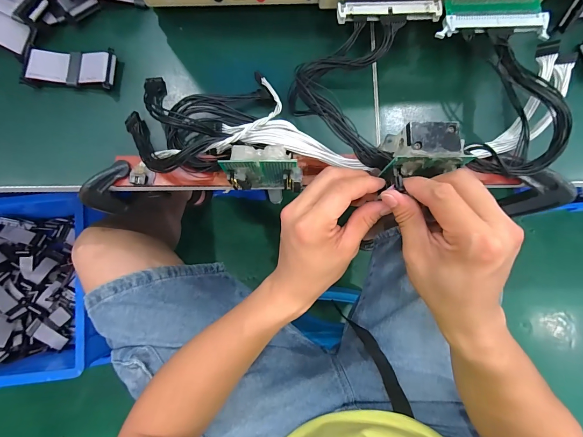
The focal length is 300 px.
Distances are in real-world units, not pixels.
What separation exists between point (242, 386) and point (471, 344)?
27.9cm

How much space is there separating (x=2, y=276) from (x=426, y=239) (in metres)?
0.891

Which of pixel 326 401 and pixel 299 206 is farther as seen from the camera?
pixel 326 401

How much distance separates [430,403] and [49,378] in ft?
2.165

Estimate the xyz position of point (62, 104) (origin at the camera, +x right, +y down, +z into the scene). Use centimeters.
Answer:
(-25.1, -12.5, 32.8)

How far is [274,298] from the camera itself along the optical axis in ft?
0.947

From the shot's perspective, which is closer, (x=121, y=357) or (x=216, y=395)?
(x=216, y=395)

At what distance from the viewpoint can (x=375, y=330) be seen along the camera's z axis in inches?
18.21

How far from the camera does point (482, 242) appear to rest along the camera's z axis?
0.197 meters

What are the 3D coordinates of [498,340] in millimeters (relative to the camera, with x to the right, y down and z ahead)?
(167, 99, 242)

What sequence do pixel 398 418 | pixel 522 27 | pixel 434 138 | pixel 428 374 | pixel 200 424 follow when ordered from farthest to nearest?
pixel 428 374 > pixel 398 418 > pixel 200 424 > pixel 522 27 > pixel 434 138

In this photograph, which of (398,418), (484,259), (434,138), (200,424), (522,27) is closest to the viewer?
(484,259)

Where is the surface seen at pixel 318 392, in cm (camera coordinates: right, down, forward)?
(3.6, 23.4, 40.3)

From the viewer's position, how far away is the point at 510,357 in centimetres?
25.5

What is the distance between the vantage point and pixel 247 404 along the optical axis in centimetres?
37.6

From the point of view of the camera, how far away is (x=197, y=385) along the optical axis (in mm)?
302

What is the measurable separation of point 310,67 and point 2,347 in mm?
846

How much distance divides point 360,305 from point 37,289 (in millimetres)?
718

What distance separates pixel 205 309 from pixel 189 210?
0.630 meters

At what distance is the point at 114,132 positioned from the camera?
372mm

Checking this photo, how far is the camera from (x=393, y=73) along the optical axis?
0.332 metres

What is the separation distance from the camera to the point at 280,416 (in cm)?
38.6

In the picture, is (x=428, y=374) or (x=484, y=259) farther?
(x=428, y=374)
